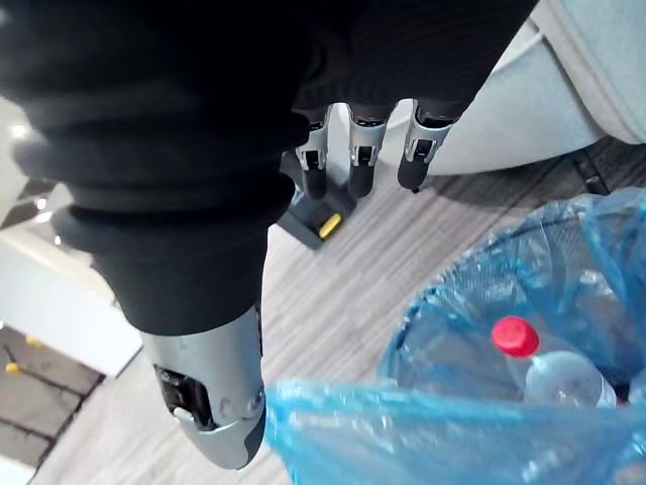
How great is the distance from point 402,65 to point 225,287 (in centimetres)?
6.7

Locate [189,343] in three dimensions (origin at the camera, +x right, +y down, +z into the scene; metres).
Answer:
(-0.029, 0.020, 0.070)

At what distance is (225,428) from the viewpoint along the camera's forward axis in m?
0.082

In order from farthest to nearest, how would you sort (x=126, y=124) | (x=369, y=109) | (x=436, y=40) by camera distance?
(x=369, y=109), (x=436, y=40), (x=126, y=124)

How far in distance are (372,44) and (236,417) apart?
0.097 m

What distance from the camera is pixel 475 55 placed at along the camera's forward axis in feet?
0.252

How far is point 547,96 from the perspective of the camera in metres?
0.329

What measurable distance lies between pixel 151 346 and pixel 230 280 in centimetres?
2.7

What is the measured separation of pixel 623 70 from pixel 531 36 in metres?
0.121

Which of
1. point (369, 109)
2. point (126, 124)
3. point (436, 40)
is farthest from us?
point (369, 109)

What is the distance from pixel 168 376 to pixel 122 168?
0.050m

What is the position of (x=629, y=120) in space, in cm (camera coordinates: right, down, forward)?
(35.6, -15.1, 33.8)

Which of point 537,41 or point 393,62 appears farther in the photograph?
point 537,41

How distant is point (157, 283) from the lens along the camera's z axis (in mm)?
62

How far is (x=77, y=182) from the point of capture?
5.6 centimetres

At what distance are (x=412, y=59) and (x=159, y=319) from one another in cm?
8.4

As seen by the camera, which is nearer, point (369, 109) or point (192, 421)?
point (192, 421)

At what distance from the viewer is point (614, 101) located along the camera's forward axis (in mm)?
324

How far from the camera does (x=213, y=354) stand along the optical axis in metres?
0.073

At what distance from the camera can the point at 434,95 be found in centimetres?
9.4

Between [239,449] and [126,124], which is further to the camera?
[239,449]

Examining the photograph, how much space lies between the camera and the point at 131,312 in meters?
0.069

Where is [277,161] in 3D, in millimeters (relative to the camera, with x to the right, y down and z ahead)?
(-8, -20, 64)
